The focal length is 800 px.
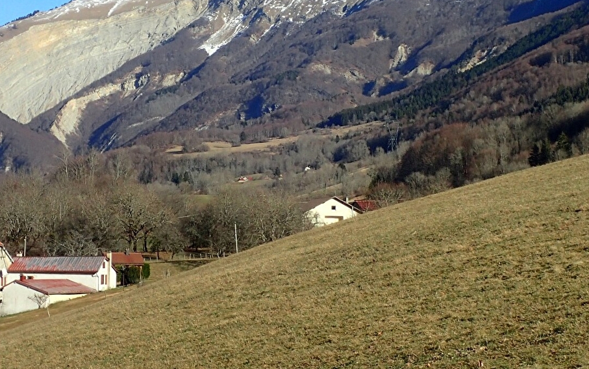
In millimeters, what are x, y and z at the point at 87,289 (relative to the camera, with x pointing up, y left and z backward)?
(-9625, 18976, -73347)

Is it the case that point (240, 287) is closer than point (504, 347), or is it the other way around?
point (504, 347)

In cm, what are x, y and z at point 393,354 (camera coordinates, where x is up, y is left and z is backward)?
(-439, -257, -2099)

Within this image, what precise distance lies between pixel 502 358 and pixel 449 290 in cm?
683

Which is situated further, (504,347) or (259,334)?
(259,334)

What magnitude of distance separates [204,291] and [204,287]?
4.12 feet

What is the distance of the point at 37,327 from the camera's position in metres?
42.2

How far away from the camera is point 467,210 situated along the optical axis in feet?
132

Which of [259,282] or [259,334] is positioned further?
[259,282]

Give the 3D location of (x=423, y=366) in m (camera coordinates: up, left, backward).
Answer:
(-4.38, -3.12, -19.58)

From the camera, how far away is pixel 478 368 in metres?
18.5

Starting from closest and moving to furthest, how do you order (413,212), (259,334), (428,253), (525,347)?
(525,347) < (259,334) < (428,253) < (413,212)

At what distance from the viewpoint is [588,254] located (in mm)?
25273

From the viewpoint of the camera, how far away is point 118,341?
99.5ft

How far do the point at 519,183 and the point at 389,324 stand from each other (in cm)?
2635

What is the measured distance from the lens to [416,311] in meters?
24.2

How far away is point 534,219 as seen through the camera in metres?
32.9

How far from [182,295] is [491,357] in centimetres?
2148

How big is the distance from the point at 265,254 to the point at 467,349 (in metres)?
28.4

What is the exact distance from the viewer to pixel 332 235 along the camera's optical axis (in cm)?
4720

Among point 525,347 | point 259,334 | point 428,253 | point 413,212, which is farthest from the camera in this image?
point 413,212

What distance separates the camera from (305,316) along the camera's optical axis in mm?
26862

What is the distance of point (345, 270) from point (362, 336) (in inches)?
395
